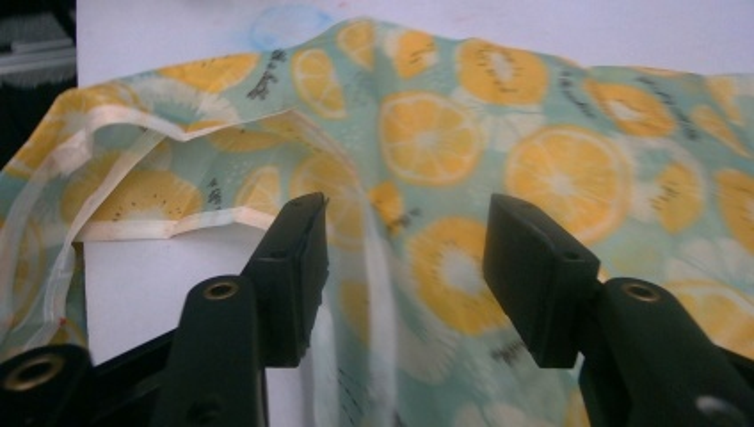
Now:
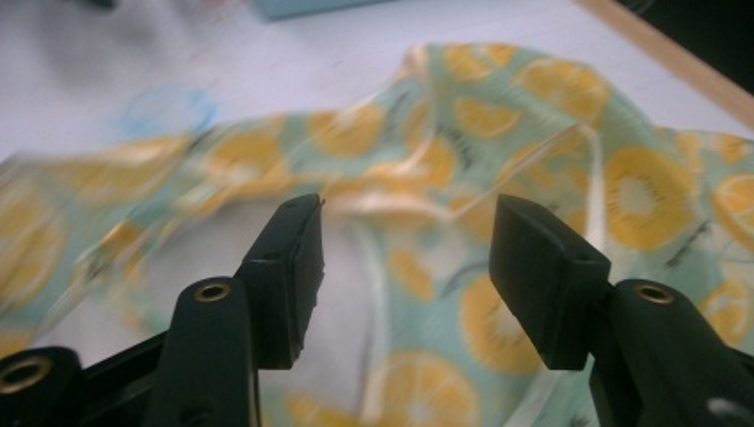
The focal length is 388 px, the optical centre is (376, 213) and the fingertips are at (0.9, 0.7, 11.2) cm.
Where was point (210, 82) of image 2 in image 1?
[337, 4]
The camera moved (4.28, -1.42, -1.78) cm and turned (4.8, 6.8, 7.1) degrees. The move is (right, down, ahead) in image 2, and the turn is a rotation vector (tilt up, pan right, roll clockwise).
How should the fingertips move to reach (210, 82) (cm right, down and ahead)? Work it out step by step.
In image 1: (337, 4)
Lens distortion: small
With the camera's turn undone = (337, 4) rotated by (-4.8, -6.8, -7.1) degrees = (269, 49)
Shift in x = 269 - 210 = 59 px
Pixels from centre = 269 - 376 = -107 px
Depth = (focal length · move right - pixels from centre · move ahead) / shift = (388 · 4.28 - (-107) · (-1.78)) / 59 = (1660.64 - 190.46) / 59 = 1470.18 / 59 = 24.9 cm
Right of the camera = (x - centre x) · depth / focal length = (210 - 376) · 24.9 / 388 = -10.7 cm
Down from the camera = (y - centre y) · depth / focal length = (82 - 213) · 24.9 / 388 = -8.4 cm
From the fingertips = (right, down, depth) - fingertips = (-10.7, -8.4, 24.9) - (0.9, 0.7, 11.2) = (-11.6, -9.1, 13.7) cm
Is that point where the fingertips would close? no
